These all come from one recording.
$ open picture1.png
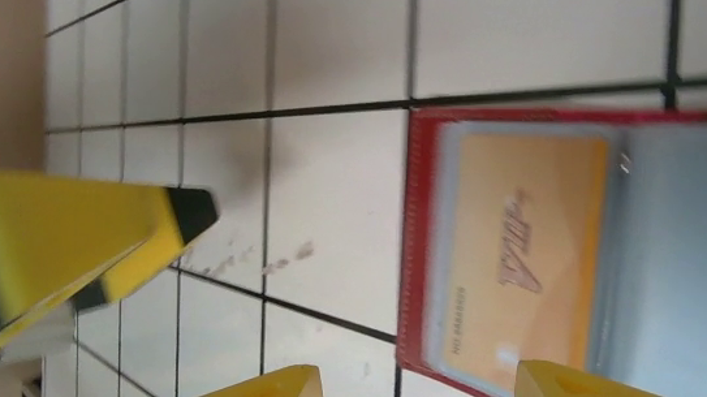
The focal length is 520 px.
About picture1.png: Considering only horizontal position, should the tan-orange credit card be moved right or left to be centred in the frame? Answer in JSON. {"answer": "left"}
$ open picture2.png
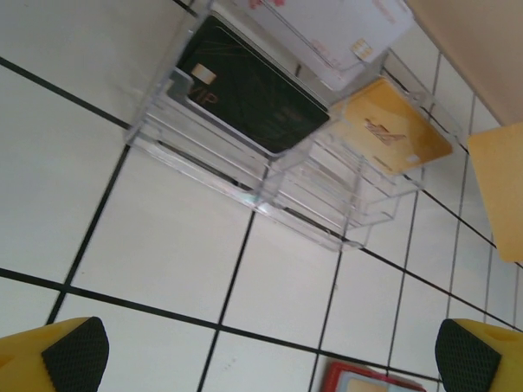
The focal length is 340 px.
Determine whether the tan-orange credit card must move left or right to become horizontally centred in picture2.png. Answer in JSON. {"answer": "left"}
